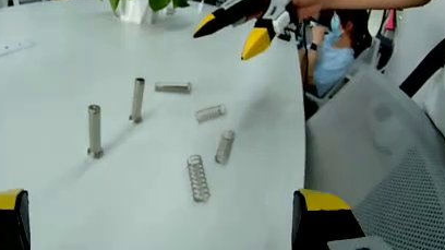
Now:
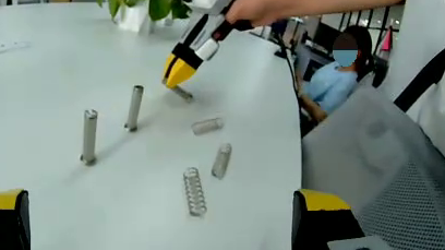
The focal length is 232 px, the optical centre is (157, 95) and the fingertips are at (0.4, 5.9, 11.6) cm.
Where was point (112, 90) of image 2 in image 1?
[114, 81]
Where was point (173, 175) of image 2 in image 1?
[177, 163]
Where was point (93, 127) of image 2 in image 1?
[97, 121]
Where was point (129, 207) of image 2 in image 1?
[134, 197]
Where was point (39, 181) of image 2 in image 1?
[43, 179]
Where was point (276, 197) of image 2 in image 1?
[280, 180]
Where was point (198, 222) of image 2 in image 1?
[202, 208]
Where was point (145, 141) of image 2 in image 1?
[149, 131]
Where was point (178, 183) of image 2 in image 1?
[181, 171]
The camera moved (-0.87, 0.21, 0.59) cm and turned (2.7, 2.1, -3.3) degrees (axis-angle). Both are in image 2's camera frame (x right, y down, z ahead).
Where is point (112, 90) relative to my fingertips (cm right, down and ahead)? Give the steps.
Same point in image 1: (114, 81)
Lens distortion: small
Without the rotation = (114, 81) rotated by (-2.7, -2.1, 3.3) degrees = (106, 89)
Disparity in x = 106 − 112 = -6 px, too small to triangulate
Depth by eye ≈ 36.2 cm
Right of the camera = (x − centre x) × depth / focal length = (112 − 157) × 36.2 / 232 = -7.0 cm
Down from the camera = (y − centre y) × depth / focal length = (90 − 95) × 36.2 / 232 = -0.8 cm
Offset = (right, down, depth) − fingertips = (-7.0, -0.8, 36.2) − (0.4, 5.9, 11.6) = (-7.4, -6.7, 24.6) cm
Between the fingers? no
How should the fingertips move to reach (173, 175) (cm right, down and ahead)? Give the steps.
Same point in image 1: (177, 163)
Lens distortion: small
Without the rotation = (177, 163) rotated by (-2.7, -2.1, 3.3) degrees = (164, 176)
Disparity in x = 164 − 173 = -9 px, too small to triangulate
Depth by eye ≈ 22.8 cm
Right of the camera ≈ 1.7 cm
Down from the camera ≈ 8.2 cm
Offset = (right, down, depth) − fingertips = (1.7, 8.2, 22.8) − (0.4, 5.9, 11.6) = (1.3, 2.3, 11.2) cm
Between the fingers? no
